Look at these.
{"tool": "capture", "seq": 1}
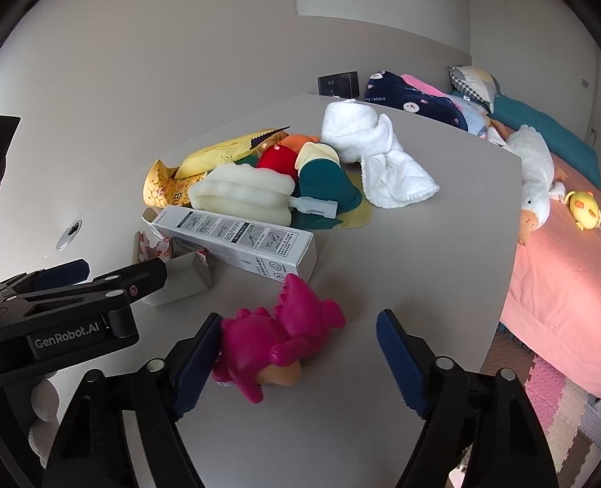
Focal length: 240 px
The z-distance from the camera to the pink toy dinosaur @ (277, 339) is 9.9 cm.
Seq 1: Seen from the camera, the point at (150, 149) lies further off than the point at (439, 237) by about 17.4 cm.
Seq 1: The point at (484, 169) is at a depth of 23.2 cm.
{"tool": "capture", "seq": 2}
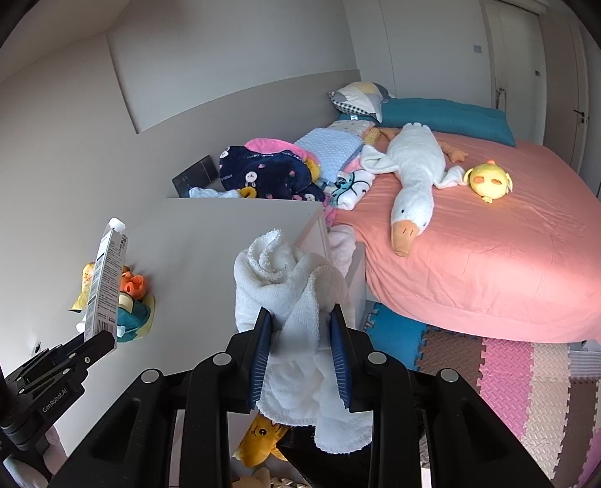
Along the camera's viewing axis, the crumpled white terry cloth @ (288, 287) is 10.8 cm out.
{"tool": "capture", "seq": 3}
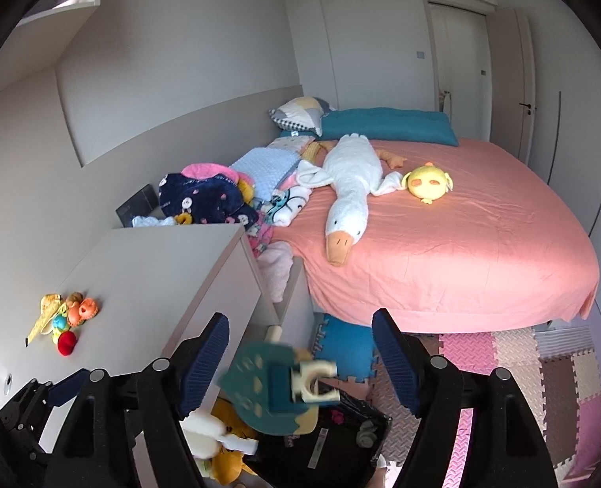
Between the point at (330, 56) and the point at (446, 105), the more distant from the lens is the point at (446, 105).
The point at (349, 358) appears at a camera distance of 93.0 cm.
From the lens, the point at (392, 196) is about 96.9 cm away.
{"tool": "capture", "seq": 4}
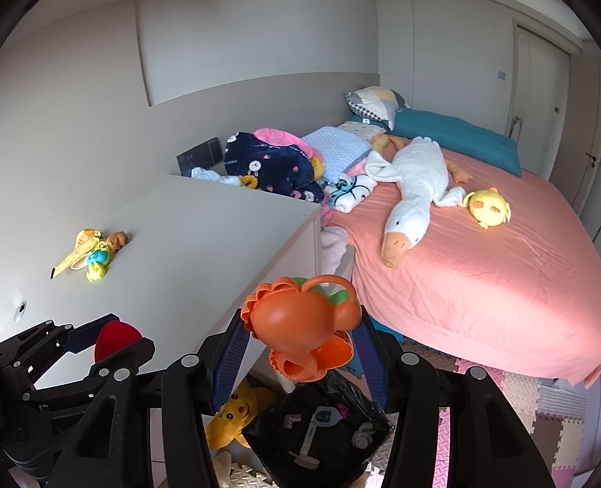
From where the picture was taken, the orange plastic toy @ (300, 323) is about 9.3 cm away.
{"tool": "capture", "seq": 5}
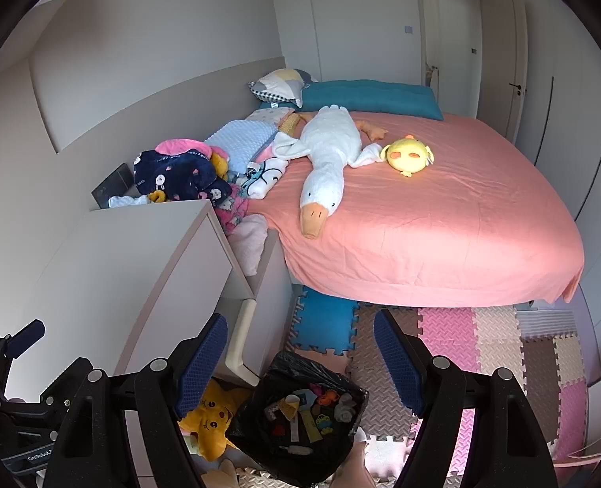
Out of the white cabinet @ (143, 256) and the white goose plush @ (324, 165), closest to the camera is the white cabinet.
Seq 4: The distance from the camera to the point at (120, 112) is 42.0 cm.
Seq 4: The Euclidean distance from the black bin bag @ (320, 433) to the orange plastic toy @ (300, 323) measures 85.3 cm.
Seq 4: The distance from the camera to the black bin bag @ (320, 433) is 65.9 cm.
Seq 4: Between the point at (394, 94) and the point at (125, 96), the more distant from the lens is the point at (394, 94).
